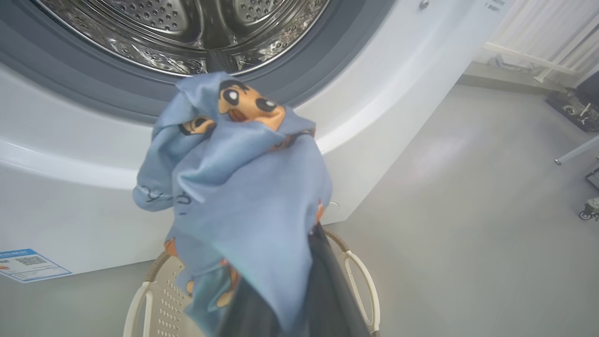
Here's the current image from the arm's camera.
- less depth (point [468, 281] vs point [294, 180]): point [294, 180]
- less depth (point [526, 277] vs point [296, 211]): point [296, 211]
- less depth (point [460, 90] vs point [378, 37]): point [378, 37]
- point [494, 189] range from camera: 81.1 cm
